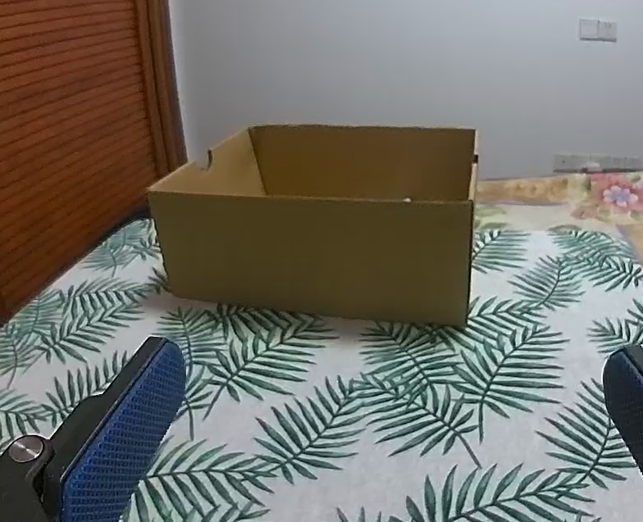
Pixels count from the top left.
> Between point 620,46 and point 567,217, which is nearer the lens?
Point 567,217.
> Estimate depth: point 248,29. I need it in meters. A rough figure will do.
2.1 meters.
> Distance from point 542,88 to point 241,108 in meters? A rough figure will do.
1.4 meters.
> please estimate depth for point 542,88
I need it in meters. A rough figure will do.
1.9 meters.
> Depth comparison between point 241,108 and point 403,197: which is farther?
Point 241,108.
